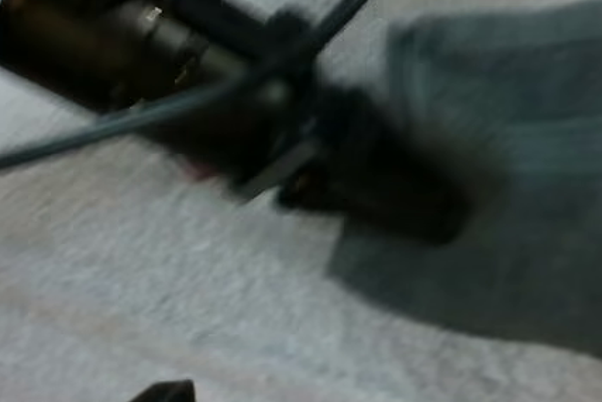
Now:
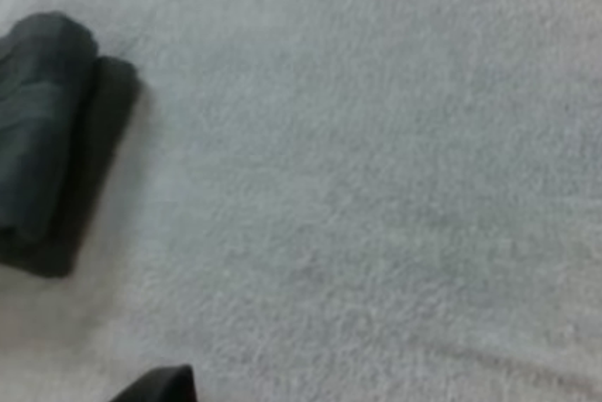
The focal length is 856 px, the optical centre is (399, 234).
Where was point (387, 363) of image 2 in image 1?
[240, 261]
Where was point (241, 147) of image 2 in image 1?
hidden
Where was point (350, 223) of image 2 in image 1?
hidden
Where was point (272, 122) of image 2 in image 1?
hidden
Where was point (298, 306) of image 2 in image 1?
[147, 208]
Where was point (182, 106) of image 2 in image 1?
hidden
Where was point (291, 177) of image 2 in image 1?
hidden
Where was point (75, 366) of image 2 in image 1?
out of view
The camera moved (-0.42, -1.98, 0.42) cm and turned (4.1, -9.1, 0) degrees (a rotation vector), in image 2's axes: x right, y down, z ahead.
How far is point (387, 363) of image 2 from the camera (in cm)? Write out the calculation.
In image 1: (240, 261)
Lens distortion: small
Corrected for the turn = (240, 261) rotated by (-4.1, 9.1, 0) degrees = (377, 322)
Shift in y = 322 - 363 = -41 px
Pixels from centre = 322 - 234 = 88 px
Depth = (focal length * move down - pixels from centre * move ahead) / shift = (856 * (-1.98) - 88 * 0.42) / (-41) = (-1694.88 - 36.96) / (-41) = -1731.84 / (-41) = 42.2 cm
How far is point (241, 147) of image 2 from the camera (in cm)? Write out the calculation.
In image 1: hidden, so can't triangulate
Depth: about 51.6 cm
